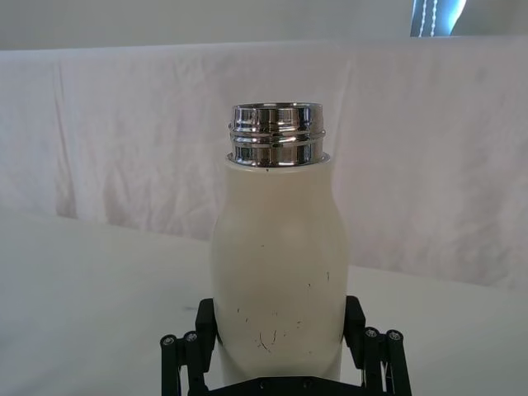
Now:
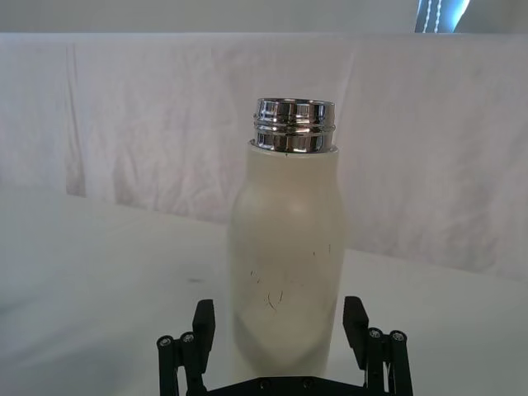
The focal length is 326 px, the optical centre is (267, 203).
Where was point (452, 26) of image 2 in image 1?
[448, 29]
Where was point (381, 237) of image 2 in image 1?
[386, 250]
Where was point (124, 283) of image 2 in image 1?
[113, 314]
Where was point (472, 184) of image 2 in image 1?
[479, 192]
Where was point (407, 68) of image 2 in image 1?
[405, 73]
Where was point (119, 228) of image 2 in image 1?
[109, 252]
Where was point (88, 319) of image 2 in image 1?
[72, 359]
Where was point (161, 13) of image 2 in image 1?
[150, 26]
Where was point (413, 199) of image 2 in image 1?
[418, 210]
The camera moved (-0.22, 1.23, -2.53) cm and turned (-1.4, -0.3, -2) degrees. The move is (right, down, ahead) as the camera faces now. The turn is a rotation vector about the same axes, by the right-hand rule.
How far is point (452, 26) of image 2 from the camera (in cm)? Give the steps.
In image 1: (448, 29)
Lens distortion: small
Without the rotation = (448, 29) rotated by (1.4, 0.3, 2) degrees = (459, 25)
Shift in x = 459 − 452 = 7 px, too small to triangulate
Estimated depth ≈ 57.8 cm
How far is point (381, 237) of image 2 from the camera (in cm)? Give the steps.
In image 1: (386, 250)
Lens distortion: small
Without the rotation = (386, 250) rotated by (1.4, 0.3, 2) degrees = (386, 246)
Shift in y = 246 − 237 = 9 px, too small to triangulate
Estimated depth ≈ 52.5 cm
